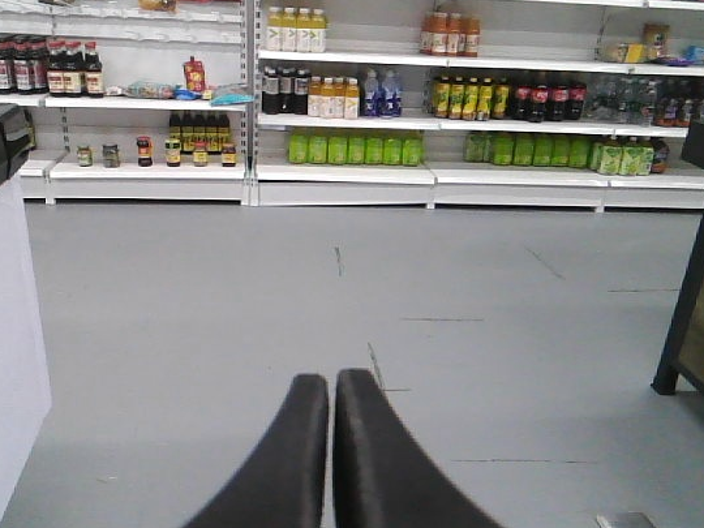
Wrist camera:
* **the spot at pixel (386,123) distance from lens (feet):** 10.2
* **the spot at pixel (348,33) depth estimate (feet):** 10.6
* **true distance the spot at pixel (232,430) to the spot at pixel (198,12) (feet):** 7.4
